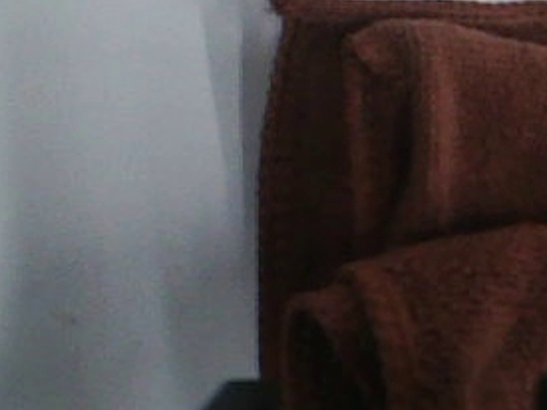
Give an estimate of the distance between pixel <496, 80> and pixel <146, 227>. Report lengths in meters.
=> Estimated: 0.061m.
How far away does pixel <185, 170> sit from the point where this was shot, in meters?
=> About 0.158m from the camera.
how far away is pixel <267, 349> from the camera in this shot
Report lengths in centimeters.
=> About 15.9cm from the camera.
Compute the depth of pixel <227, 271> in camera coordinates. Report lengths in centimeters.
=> The camera is 15.9cm from pixel <227, 271>.
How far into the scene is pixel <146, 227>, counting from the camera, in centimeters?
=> Its depth is about 15.6cm.
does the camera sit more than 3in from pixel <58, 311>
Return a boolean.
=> true
